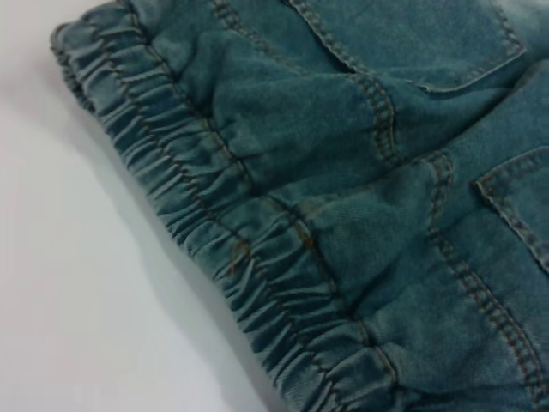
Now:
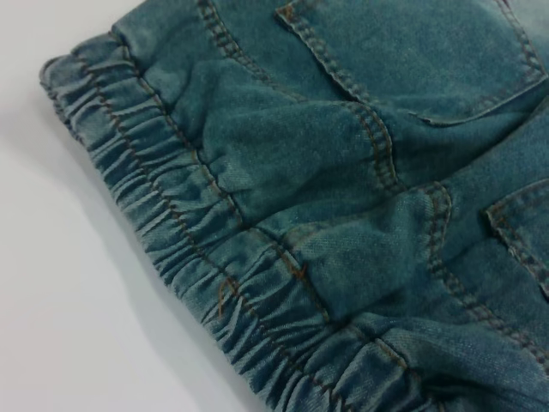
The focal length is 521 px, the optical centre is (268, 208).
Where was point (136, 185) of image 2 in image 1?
[147, 151]
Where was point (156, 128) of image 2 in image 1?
[165, 95]
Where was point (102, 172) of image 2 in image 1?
[112, 137]
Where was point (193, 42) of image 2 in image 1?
[195, 13]
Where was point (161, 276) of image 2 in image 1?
[174, 237]
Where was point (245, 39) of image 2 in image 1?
[244, 11]
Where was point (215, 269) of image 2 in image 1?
[228, 232]
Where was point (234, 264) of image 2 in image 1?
[247, 229]
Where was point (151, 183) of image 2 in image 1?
[162, 148]
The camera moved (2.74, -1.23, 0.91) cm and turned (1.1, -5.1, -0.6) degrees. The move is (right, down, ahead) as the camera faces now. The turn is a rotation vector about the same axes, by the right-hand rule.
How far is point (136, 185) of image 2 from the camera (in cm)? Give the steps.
In image 1: (147, 151)
Lens distortion: small
Corrected for the turn = (147, 151) rotated by (-1.1, 5.1, 0.6) degrees = (196, 161)
Shift in x = 196 − 136 = 60 px
Pixels from centre = 196 − 268 = -72 px
Depth = (focal length × move right − pixels from centre × move ahead) ÷ shift = (521 × 2.74 − (-72) × 0.91) ÷ 60 = (1427.54 − (-65.52)) ÷ 60 = 1493.06 ÷ 60 = 24.9 cm
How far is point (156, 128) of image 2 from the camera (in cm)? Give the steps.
In image 1: (165, 95)
Lens distortion: small
Corrected for the turn = (165, 95) rotated by (-1.1, 5.1, 0.6) degrees = (214, 106)
Shift in x = 214 − 156 = 58 px
Pixels from centre = 214 − 268 = -54 px
Depth = (focal length × move right − pixels from centre × move ahead) ÷ shift = (521 × 2.74 − (-54) × 0.91) ÷ 58 = (1427.54 − (-49.14)) ÷ 58 = 1476.68 ÷ 58 = 25.5 cm
